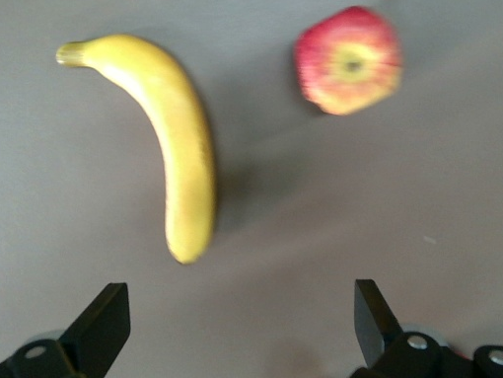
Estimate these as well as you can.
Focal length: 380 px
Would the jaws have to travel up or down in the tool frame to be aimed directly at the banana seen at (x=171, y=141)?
up
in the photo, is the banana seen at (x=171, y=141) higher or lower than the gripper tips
higher
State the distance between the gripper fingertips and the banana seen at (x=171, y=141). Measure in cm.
14.5 cm
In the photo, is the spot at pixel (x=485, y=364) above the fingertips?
no
